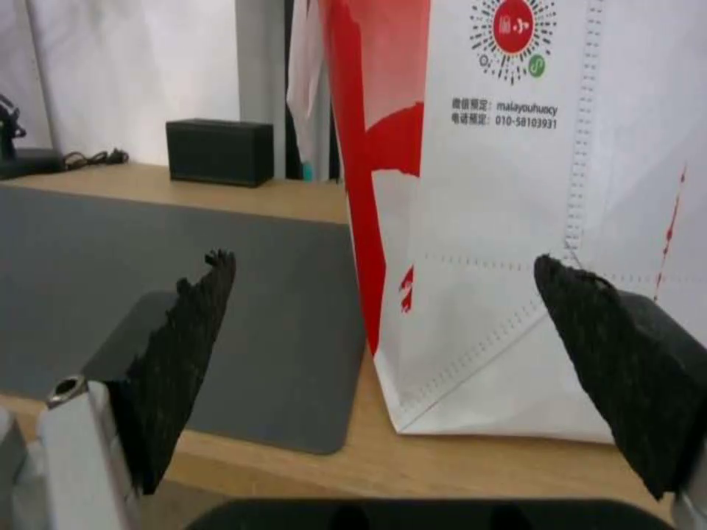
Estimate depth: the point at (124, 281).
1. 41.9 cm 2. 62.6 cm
1
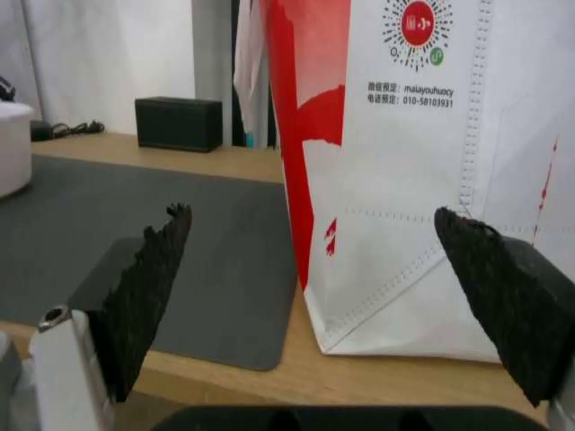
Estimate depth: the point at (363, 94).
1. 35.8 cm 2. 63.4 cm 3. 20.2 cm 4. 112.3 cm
3
